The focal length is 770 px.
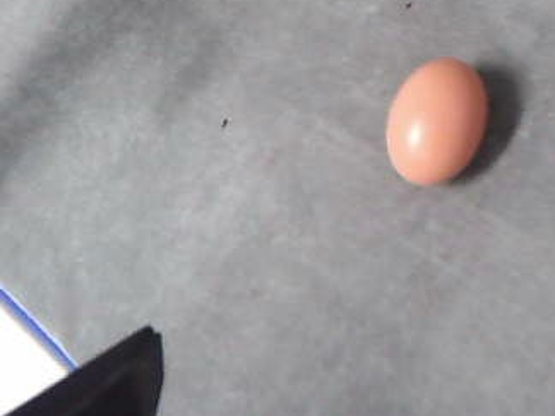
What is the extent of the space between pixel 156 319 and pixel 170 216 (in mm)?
57

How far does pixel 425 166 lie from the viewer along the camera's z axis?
1.085 ft

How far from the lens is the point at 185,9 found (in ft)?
1.599

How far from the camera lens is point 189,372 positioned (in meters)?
0.401

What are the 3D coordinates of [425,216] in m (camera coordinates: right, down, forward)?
(0.069, 0.004, 0.355)

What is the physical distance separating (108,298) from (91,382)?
34.8cm

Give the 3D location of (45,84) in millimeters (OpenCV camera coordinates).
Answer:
(-154, -83, 537)

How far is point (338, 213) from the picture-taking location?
15.01 inches

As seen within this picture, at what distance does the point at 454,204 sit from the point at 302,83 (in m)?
0.118

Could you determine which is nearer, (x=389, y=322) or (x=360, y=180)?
(x=389, y=322)

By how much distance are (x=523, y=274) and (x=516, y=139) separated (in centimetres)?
6.3

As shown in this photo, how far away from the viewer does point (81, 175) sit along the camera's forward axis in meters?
0.490

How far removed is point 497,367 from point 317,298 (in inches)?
3.71

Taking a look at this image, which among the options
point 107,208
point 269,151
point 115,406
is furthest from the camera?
point 107,208

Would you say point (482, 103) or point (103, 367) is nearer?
point (103, 367)

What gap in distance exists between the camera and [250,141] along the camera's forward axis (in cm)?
42.6

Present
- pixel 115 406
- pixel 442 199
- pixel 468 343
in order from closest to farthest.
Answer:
1. pixel 115 406
2. pixel 468 343
3. pixel 442 199

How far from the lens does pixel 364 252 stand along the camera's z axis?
0.367m

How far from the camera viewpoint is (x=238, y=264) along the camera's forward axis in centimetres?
40.4

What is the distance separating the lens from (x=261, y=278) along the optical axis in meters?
0.394

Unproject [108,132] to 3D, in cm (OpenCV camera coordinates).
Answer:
(-10.3, -4.7, 48.9)

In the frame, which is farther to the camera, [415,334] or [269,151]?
[269,151]

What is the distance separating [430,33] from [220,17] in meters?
0.143
